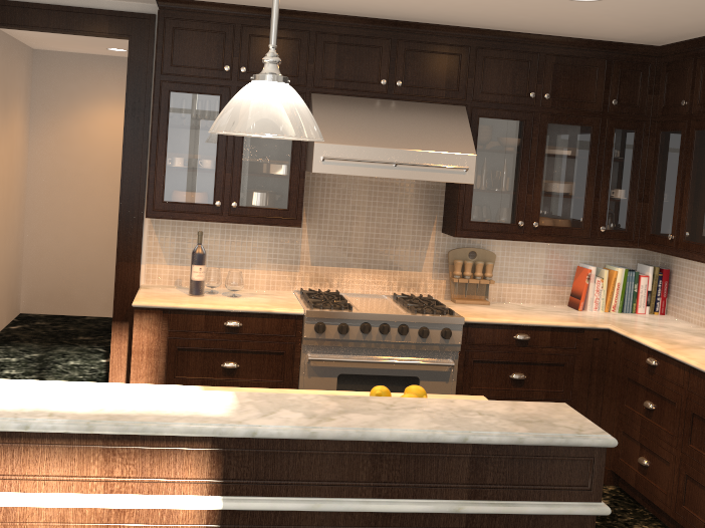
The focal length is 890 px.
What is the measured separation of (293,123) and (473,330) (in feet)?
10.1

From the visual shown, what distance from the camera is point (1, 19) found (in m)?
5.05

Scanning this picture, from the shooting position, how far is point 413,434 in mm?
2275

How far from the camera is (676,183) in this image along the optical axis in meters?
5.20

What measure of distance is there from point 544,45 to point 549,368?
6.34 ft

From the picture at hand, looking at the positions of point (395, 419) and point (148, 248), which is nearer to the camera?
point (395, 419)

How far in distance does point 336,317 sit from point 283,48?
1579 mm

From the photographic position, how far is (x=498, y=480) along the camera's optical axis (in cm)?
236

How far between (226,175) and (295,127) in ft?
9.42

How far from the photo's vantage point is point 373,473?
230cm

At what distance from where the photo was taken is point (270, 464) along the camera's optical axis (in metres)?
2.25

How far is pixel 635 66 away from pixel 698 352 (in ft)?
6.07

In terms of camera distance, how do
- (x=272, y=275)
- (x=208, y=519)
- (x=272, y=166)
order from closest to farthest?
(x=208, y=519) → (x=272, y=166) → (x=272, y=275)

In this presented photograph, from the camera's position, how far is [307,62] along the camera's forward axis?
16.7ft

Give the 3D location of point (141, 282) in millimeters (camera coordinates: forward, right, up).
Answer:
(5394, -1290, -112)

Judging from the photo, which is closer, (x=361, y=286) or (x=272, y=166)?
(x=272, y=166)

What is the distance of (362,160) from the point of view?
16.0ft

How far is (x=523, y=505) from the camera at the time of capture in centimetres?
235

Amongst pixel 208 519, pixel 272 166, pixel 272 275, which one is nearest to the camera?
pixel 208 519

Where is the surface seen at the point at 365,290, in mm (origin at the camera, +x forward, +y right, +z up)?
(5630, 78, -166)

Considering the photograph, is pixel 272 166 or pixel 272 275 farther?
pixel 272 275

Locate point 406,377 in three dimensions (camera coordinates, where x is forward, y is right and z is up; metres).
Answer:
(5.11, 0.31, -0.65)

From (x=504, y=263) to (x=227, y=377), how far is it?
6.45ft
